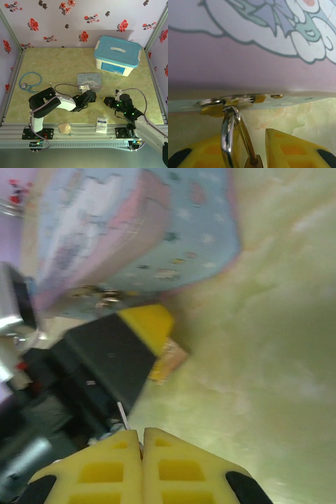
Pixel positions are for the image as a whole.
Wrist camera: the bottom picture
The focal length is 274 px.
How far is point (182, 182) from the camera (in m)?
0.142
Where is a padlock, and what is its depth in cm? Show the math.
Pixel: (167, 360)
Endpoints: (159, 383), (179, 346)
Size in the image = sqrt((179 - 159)^2 + (383 - 346)^2) = 42 px
Actual size ≈ 2.8 cm
Distance from the camera = focal length * actual size / size in the image = 274 * 2.8 / 42 = 18.3 cm
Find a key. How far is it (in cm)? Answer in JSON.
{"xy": [122, 414], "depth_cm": 15.5}
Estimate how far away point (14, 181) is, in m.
0.731
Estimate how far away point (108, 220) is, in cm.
14.3
